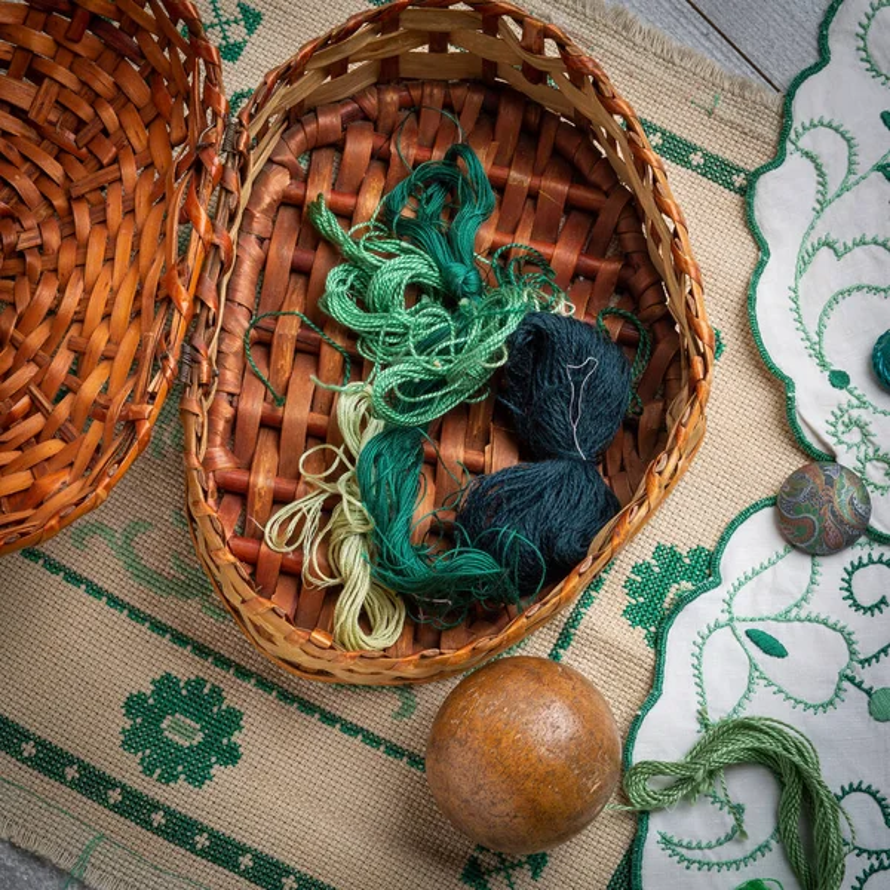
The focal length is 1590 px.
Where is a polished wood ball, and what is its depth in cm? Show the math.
Pixel: (524, 755)
Endpoints: (462, 831), (585, 678)
Apparent size = √((585 - 462)² + (831 - 678)²) = 196 px
Real size ≈ 6.9 cm
Distance = focal length · real size / apparent size = 1590 · 6.9 / 196 = 56.0 cm
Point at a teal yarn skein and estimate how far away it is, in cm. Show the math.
Pixel: (561, 444)
Endpoints: (522, 592), (579, 322)
Apparent size = √((579 - 522)² + (592 - 322)²) = 276 px
Real size ≈ 10.3 cm
Distance = focal length · real size / apparent size = 1590 · 10.3 / 276 = 59.3 cm
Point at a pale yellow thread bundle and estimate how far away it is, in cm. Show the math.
Pixel: (343, 531)
Endpoints: (340, 392), (355, 647)
Apparent size = √((355 - 340)² + (647 - 392)²) = 255 px
Real size ≈ 9.7 cm
Distance = focal length · real size / apparent size = 1590 · 9.7 / 255 = 60.5 cm
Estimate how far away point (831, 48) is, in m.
0.664
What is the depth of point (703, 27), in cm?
67.5
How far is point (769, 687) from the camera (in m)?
0.635
